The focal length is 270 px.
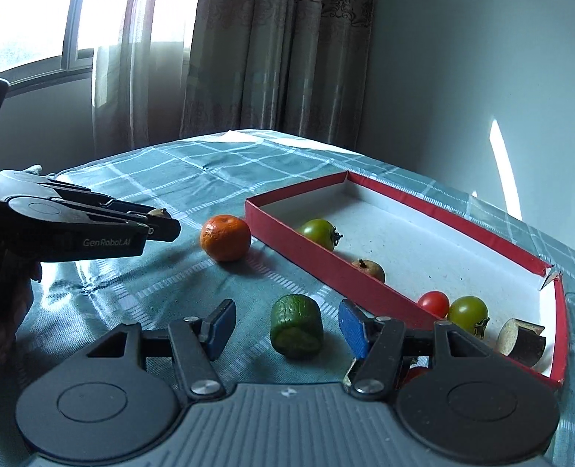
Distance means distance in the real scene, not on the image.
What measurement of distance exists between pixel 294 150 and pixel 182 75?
540mm

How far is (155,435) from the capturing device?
0.04m

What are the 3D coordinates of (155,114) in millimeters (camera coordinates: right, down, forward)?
(-440, -401, 801)

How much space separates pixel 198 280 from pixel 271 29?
919 mm

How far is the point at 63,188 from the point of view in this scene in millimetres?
156

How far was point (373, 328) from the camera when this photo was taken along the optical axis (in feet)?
0.30

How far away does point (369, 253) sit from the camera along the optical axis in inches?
10.46

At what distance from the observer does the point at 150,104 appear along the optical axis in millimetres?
776

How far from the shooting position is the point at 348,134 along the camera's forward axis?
129.5 cm

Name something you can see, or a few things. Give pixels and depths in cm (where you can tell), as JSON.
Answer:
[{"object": "green cucumber chunk", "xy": [296, 332], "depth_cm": 15.2}, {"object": "red tray", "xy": [291, 232], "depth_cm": 22.7}, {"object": "brown fruit", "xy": [370, 270], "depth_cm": 20.2}, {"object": "red tomato", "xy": [416, 374]}]

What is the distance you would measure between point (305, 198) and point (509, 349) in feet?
0.88

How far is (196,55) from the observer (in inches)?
28.98

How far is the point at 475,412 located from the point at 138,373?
0.08m

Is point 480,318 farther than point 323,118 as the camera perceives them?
No

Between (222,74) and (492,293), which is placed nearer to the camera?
(492,293)

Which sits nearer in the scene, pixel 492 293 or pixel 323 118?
pixel 492 293

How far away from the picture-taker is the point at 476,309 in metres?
0.16

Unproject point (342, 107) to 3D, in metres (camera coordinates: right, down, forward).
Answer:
(0.266, -0.611, 1.242)
